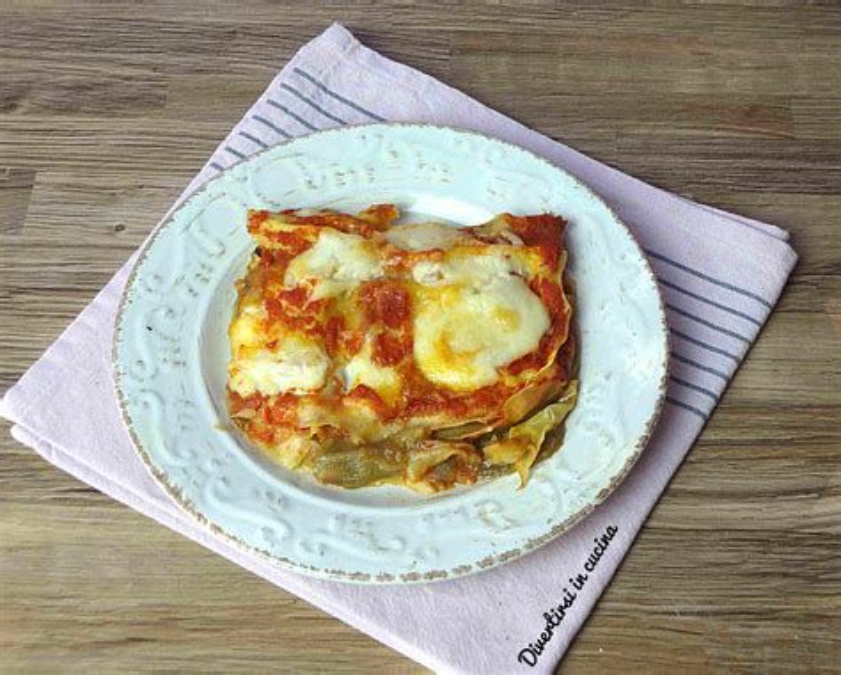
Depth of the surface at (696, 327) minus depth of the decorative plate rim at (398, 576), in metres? 0.114 meters more distance.
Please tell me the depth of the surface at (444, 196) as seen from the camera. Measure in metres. Approximately 0.790 meters.
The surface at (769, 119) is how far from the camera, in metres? The camera is 0.877 meters from the surface at (769, 119).
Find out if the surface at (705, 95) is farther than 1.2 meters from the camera No.
